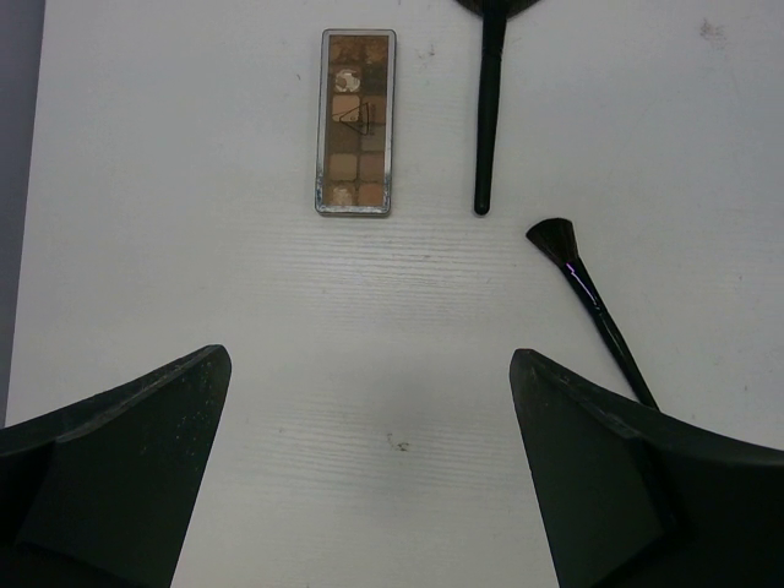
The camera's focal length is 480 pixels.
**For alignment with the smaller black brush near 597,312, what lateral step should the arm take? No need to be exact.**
right by 144 millimetres

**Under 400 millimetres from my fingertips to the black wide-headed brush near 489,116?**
yes

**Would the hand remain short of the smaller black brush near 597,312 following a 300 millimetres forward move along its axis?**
no

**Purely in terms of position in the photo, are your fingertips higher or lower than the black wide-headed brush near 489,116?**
lower

